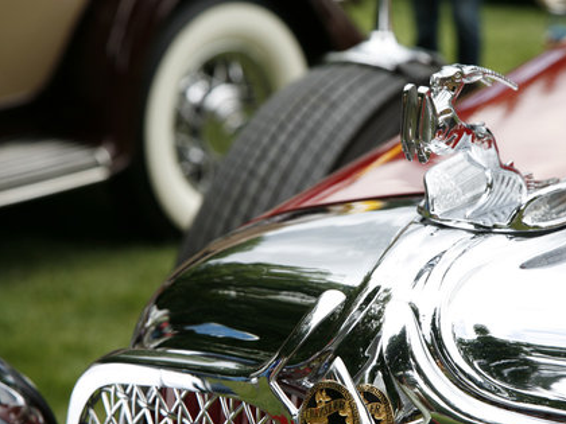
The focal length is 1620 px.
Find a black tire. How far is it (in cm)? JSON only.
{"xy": [302, 142], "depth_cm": 276.6}
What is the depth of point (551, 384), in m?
1.784
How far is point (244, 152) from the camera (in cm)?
279.9
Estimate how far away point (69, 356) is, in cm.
372.6
